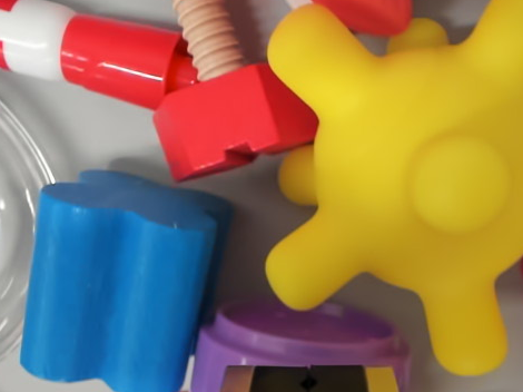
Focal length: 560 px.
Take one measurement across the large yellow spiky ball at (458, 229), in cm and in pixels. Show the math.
Physical size ≈ 7.5 cm
Endpoints: (422, 19), (484, 371)
Size in the image = √((484 − 422)² + (371 − 19)²) = 357 px
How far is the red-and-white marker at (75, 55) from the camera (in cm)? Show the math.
Physical size ≈ 1.5 cm
Endpoints: (69, 82), (85, 16)
Size in the image = √((85 − 69)² + (82 − 16)²) = 68 px
Distance from the camera = focal length × physical size ÷ size in the image = 560 × 1.5 ÷ 68 = 12.4 cm
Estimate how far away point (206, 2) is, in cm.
11.9
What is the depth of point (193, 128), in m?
0.114
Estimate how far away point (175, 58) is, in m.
0.124
